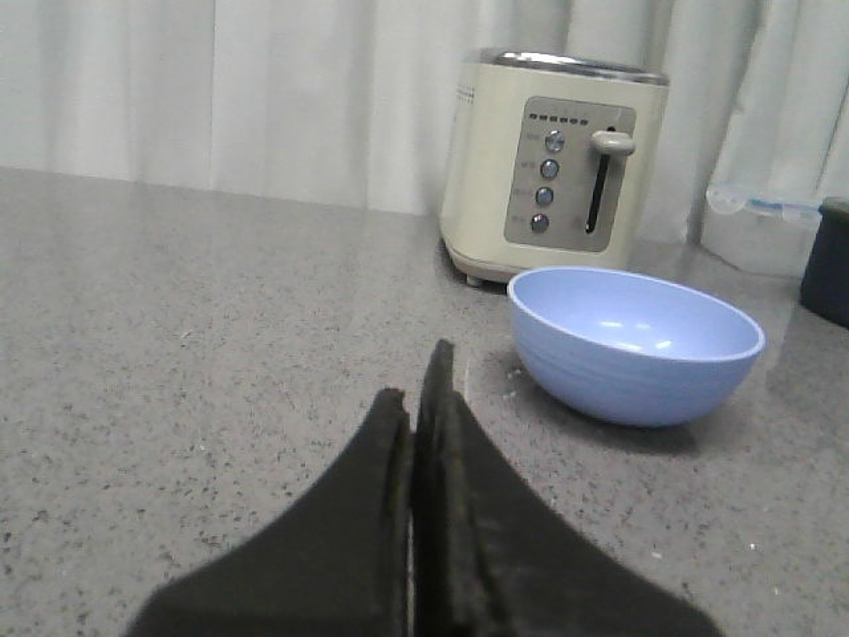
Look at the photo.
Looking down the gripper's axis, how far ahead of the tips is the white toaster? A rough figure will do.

approximately 39 cm

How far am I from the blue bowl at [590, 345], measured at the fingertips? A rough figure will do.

approximately 20 cm

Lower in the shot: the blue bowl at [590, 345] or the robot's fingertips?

the robot's fingertips

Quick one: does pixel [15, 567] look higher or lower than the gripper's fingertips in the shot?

lower

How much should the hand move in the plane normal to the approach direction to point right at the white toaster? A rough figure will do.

right by 10 cm, then up by 1 cm

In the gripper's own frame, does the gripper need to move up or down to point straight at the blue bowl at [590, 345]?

down

